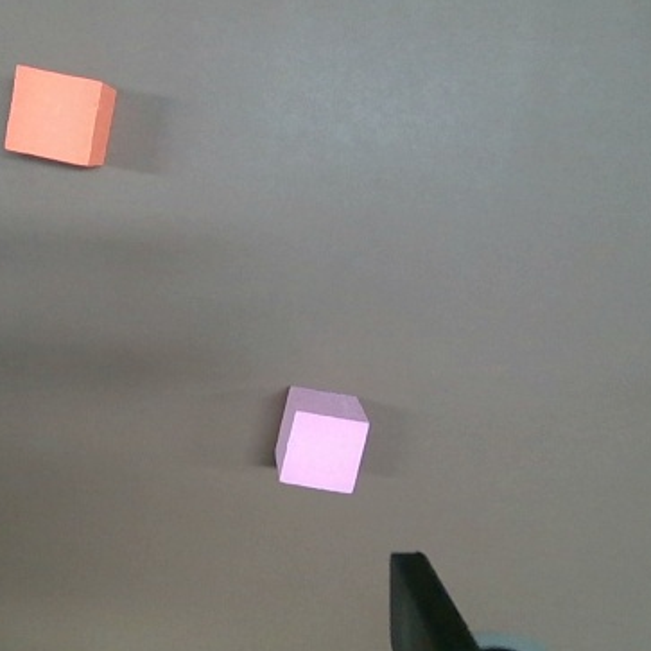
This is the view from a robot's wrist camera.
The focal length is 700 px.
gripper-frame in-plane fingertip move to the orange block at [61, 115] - left by 10.8 cm, up by 15.9 cm
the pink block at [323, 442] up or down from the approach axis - down
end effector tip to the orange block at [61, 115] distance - 39.8 cm
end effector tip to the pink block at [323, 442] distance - 38.9 cm
